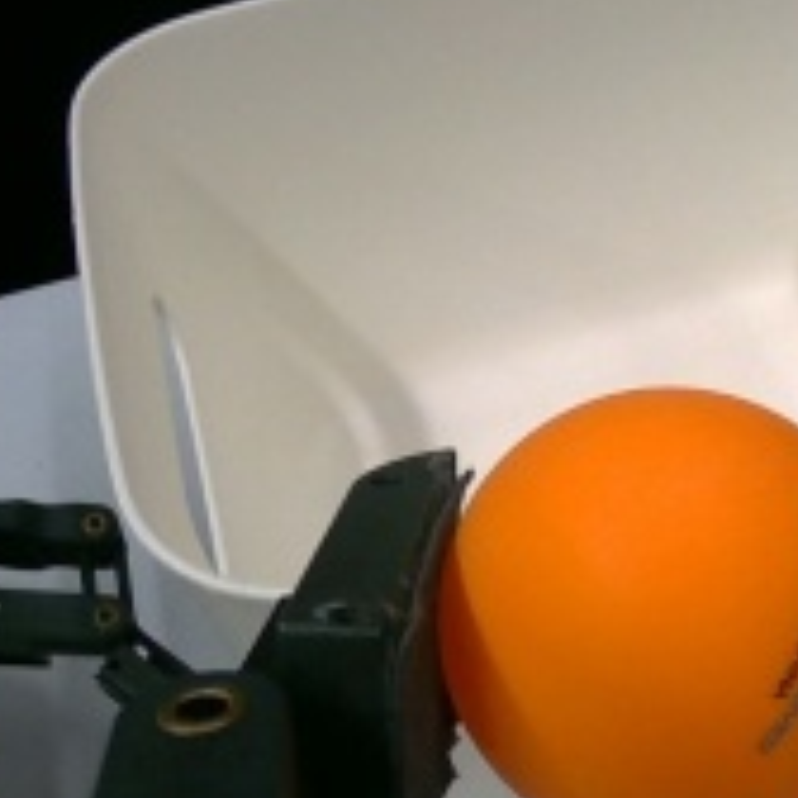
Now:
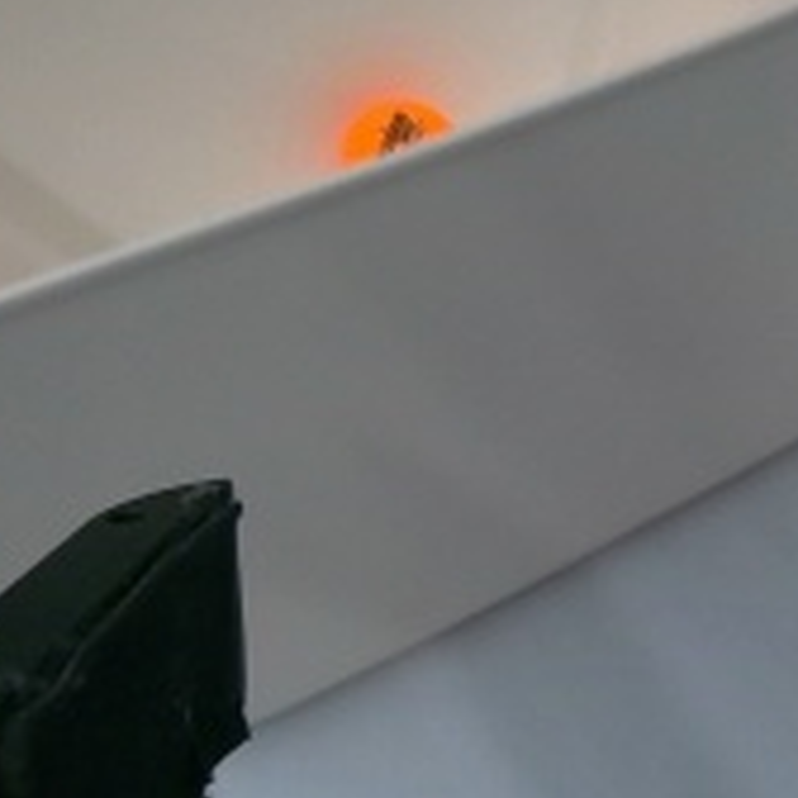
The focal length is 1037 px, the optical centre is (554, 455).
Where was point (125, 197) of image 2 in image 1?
[398, 321]
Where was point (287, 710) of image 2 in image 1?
out of view
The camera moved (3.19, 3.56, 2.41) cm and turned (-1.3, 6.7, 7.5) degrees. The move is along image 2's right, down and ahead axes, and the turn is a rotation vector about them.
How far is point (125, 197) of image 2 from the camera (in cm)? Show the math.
Same point in image 1: (398, 321)
Lens distortion: small
Corrected for the turn = (398, 321) rotated by (1.3, -6.7, -7.5) degrees = (252, 323)
Shift in x = 252 − 125 = 127 px
Pixels from centre = 252 − 554 = -302 px
Depth = (focal length × move right − pixels from centre × move ahead) ÷ shift = (1037 × 3.19 − (-302) × 2.41) ÷ 127 = (3308.03 − (-727.82)) ÷ 127 = 4035.85 ÷ 127 = 31.8 cm
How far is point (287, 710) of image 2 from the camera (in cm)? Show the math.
Same point in image 1: out of view, so can't triangulate
Estimated depth ≈ 25.0 cm
